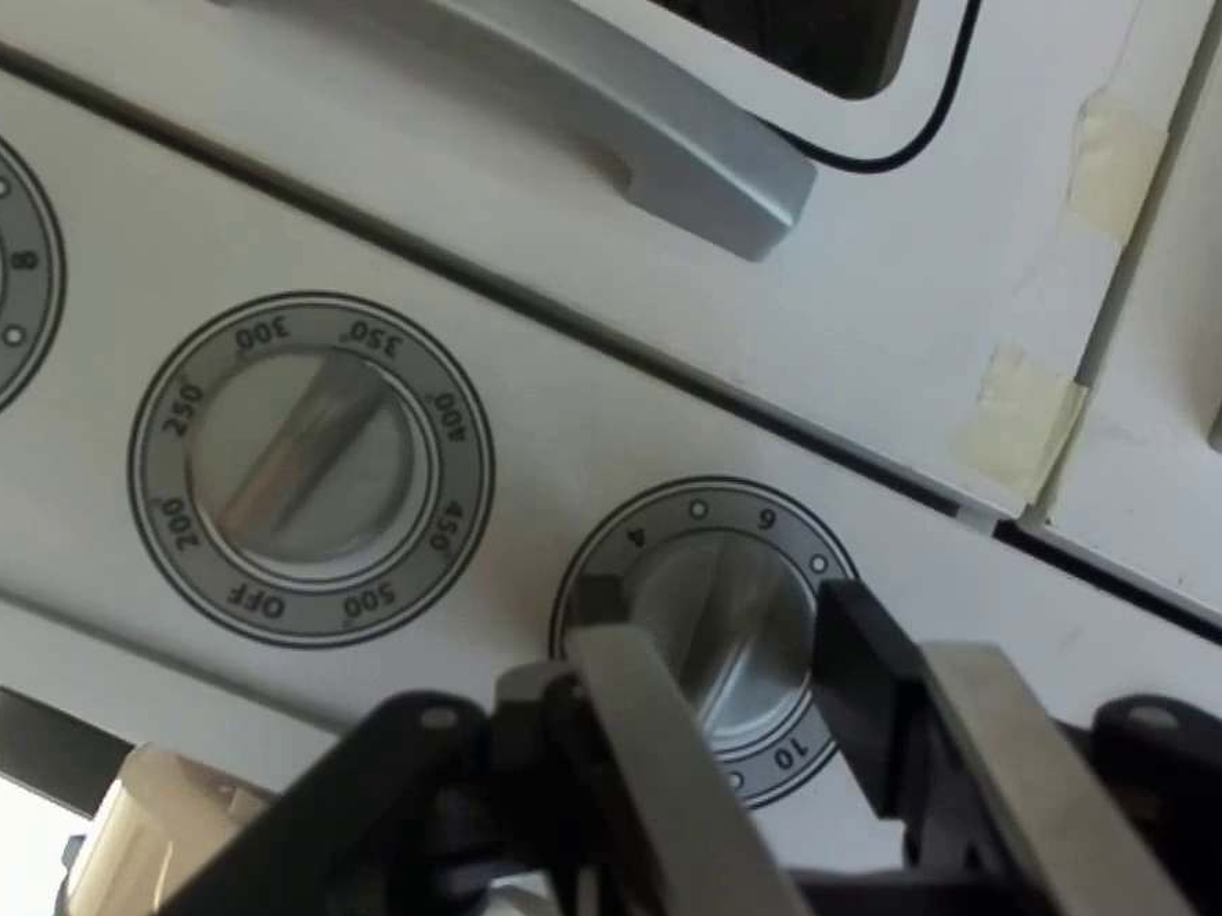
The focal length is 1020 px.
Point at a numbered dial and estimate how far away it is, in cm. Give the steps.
Pixel: (310, 447)
Edges: (132, 471), (491, 471)
Size in pixels = 491 − 132 = 359 px
Physical size ≈ 5.6 cm
Distance = focal length × physical size / size in pixels = 1020 × 5.6 / 359 = 15.9 cm
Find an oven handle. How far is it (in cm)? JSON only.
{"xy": [723, 177], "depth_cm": 15.2}
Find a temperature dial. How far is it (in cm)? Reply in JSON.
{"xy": [710, 555], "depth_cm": 17.0}
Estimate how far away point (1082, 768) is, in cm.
10.3
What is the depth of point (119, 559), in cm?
15.6
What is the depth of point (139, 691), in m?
0.15
